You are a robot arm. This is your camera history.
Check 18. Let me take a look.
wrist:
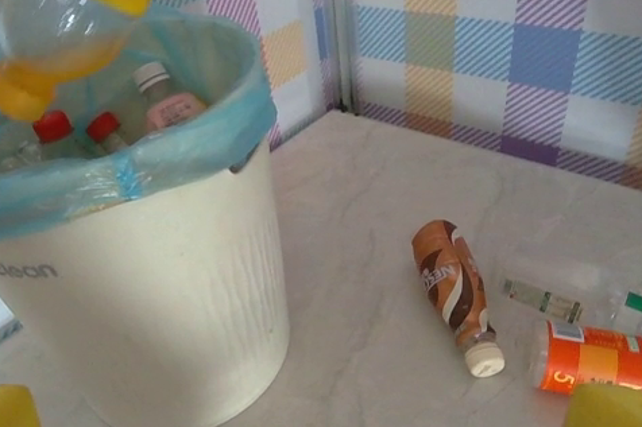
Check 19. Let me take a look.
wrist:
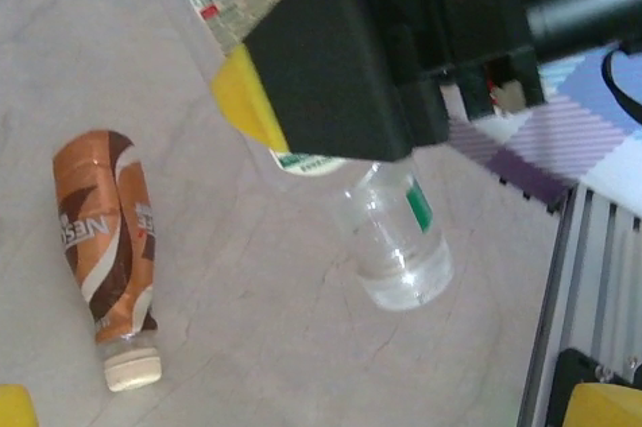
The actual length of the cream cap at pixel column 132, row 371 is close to 32 millimetres.
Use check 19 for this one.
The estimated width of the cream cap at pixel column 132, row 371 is 21 millimetres.
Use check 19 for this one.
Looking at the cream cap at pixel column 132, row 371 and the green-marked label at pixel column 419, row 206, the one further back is the cream cap.
